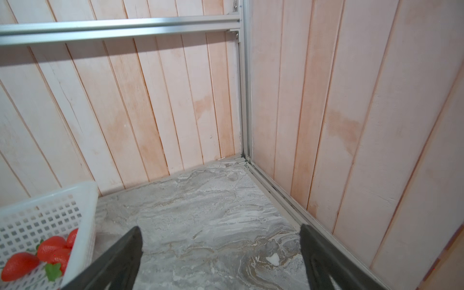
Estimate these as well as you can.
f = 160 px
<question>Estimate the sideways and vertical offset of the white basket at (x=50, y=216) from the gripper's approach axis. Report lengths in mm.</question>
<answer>Left: 345 millimeters, then down: 178 millimeters.</answer>
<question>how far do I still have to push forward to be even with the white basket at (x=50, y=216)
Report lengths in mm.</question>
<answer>162 millimeters.</answer>
